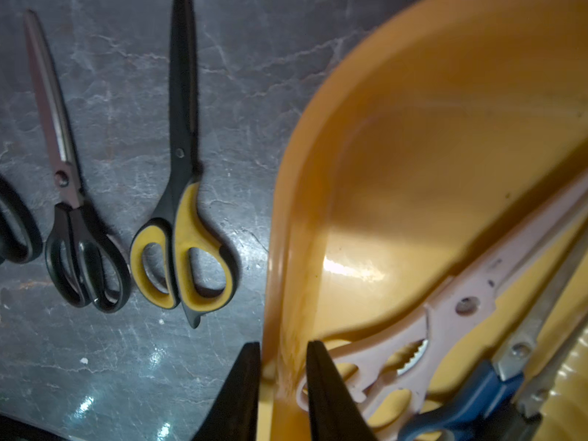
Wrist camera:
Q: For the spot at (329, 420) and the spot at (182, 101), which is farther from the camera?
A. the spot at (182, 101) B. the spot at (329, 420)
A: A.
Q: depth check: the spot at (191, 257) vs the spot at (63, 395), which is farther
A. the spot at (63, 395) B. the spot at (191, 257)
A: A.
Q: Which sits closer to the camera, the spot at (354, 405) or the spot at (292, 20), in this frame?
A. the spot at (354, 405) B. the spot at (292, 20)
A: A.
